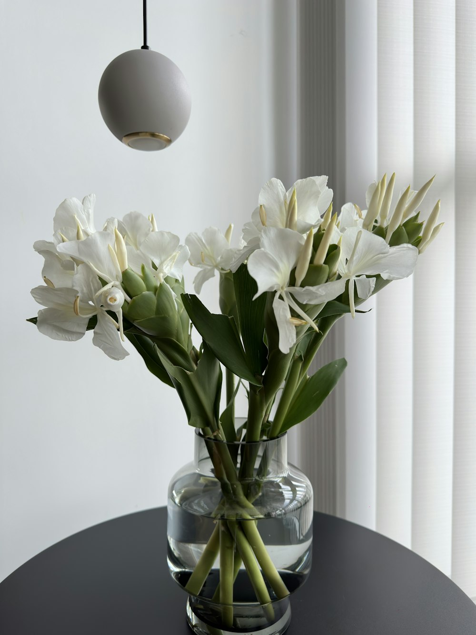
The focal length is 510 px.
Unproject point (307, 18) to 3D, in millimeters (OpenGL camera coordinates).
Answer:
(181, 782, -1348)

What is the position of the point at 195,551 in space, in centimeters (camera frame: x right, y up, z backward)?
(-5, -27, -60)

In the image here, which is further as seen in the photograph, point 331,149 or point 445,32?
point 331,149

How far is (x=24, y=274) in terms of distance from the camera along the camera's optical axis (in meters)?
1.14

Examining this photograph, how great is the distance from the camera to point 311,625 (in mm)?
661

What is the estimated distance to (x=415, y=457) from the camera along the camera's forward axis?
1.16 m

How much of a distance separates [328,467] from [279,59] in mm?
1100

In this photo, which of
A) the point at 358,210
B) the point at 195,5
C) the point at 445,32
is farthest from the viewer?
the point at 195,5

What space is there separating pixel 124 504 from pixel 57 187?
0.79 meters

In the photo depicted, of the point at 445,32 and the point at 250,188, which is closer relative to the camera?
the point at 445,32

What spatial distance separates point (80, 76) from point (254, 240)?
2.99 feet

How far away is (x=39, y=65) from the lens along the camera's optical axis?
112 centimetres

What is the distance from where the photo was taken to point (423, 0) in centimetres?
109

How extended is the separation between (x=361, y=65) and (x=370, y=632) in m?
1.13

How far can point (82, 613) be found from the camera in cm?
69

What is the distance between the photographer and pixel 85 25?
116cm

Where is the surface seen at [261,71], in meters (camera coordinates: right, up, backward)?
(0.06, 0.66, -1.38)

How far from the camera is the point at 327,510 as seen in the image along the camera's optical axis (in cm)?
134

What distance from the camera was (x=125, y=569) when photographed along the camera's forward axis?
0.79m

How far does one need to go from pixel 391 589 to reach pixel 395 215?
1.78 ft

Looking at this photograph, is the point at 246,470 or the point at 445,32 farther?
the point at 445,32

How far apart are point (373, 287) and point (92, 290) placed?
26 cm

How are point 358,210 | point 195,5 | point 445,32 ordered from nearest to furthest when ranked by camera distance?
point 358,210, point 445,32, point 195,5
